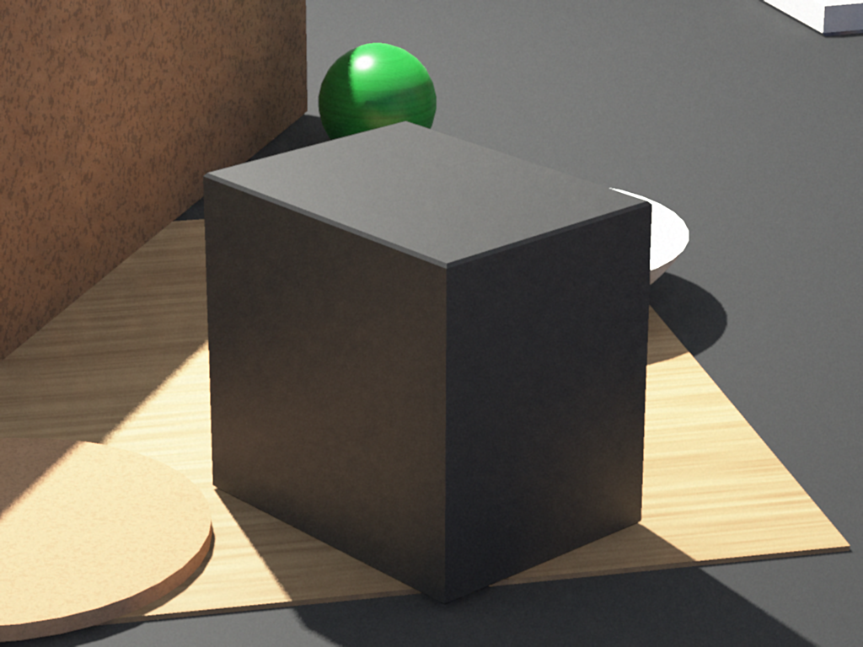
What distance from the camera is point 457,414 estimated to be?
0.567 metres

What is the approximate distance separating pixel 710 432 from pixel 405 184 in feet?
0.393

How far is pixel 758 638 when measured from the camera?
571mm

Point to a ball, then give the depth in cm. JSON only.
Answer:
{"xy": [375, 91], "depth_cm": 86.0}

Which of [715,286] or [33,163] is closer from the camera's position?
[33,163]

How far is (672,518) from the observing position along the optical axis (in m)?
0.624

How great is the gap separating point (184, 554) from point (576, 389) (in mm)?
97

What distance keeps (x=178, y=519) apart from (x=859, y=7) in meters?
0.510

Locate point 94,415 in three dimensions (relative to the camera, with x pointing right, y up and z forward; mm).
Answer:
(-88, -24, 680)

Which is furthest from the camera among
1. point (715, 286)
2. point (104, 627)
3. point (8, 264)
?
point (715, 286)

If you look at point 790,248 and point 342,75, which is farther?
point 342,75

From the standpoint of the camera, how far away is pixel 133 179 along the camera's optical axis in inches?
31.08

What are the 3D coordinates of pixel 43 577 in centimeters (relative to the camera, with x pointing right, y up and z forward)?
(-8.7, -5.7, 58.5)

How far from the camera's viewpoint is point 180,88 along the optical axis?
0.818 metres

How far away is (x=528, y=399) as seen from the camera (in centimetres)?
58.1

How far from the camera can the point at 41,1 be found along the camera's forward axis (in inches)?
28.11

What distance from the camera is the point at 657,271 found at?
731 millimetres

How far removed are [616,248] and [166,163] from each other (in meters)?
0.260
